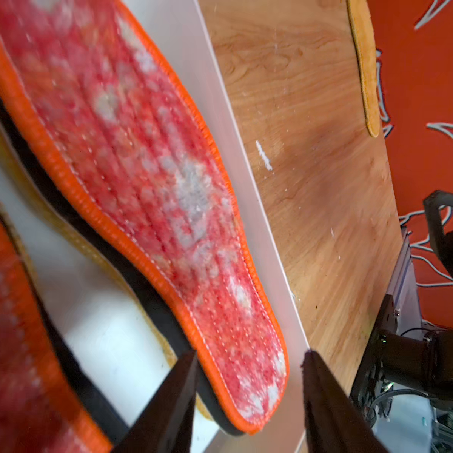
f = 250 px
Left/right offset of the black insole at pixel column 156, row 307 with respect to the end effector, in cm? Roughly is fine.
left: 4
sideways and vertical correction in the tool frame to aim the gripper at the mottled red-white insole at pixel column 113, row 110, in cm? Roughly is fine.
left: 5, up: 8
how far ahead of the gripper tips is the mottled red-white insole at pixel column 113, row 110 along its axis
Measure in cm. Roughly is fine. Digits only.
4
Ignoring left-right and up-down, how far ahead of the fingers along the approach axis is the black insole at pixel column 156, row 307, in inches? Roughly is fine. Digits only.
1
